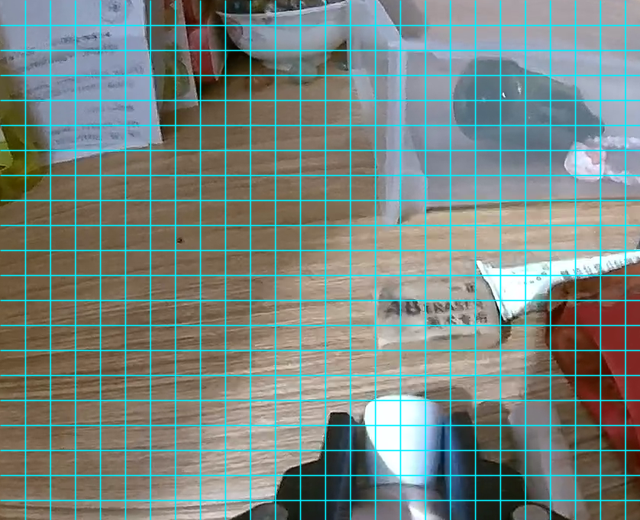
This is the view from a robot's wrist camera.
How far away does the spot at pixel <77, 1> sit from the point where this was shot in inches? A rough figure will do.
8
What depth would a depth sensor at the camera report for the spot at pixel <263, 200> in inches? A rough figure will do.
8
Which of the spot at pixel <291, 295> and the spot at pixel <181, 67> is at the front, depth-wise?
spot at pixel <291, 295>
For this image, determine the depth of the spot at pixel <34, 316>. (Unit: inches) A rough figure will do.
7
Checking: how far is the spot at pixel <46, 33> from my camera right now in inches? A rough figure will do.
8
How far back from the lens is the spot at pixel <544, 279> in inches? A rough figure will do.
6
